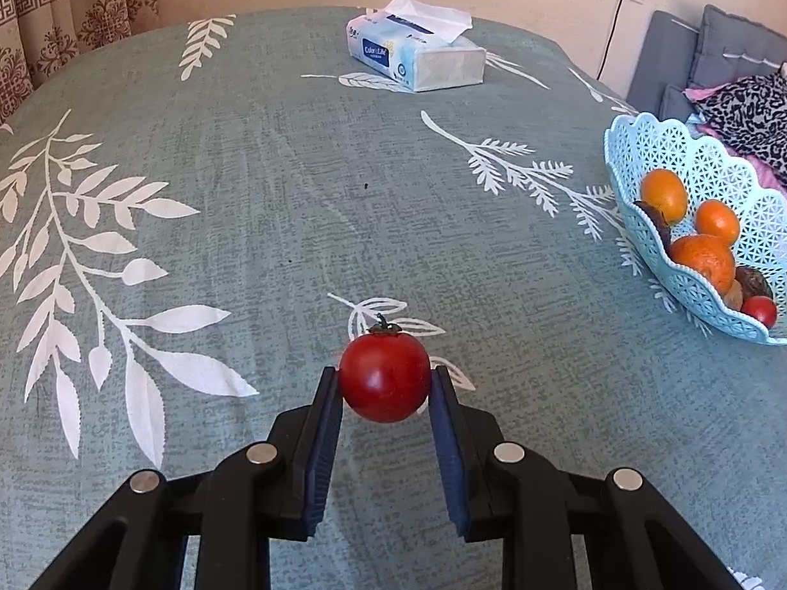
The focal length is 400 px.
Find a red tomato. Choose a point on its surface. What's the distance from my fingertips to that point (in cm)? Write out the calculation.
Where the fingertips would meet: at (384, 380), depth ≈ 13.1 cm
Red tomato: at (385, 378), depth ≈ 10.8 cm
Ahead = object depth - fingertip depth = 10.8 - 13.1 = -2.3 cm
Right of the fingertips ≈ 0.0 cm
Down from the fingertips ≈ -0.7 cm
Distance = √(ahead² + right² + down²) = √((-2.3)² + 0.0² + (-0.7)²) = 2.4 cm
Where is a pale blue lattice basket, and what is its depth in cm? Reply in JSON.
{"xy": [704, 162], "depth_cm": 25.2}
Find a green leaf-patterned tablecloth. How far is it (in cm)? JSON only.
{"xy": [208, 214], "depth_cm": 21.4}
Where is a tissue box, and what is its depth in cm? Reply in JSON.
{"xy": [415, 52], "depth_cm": 30.1}
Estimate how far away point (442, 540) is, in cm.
11.5
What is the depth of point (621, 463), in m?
0.134
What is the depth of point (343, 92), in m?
0.318
